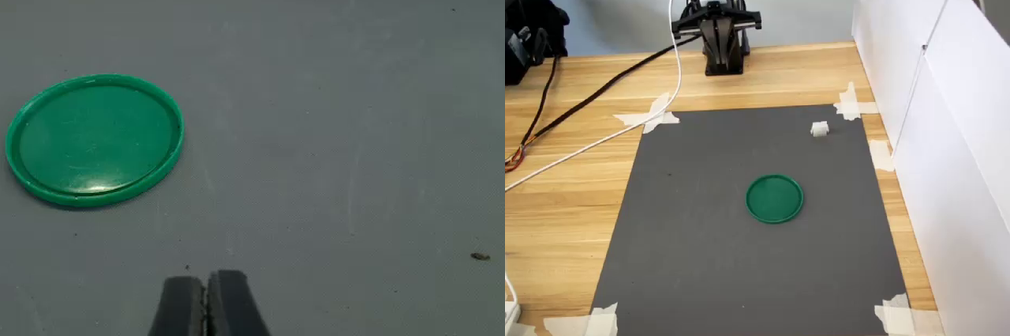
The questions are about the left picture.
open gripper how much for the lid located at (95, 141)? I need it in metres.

It's about 0.086 m across.

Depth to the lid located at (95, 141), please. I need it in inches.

Roughly 12.9 in from the viewpoint.

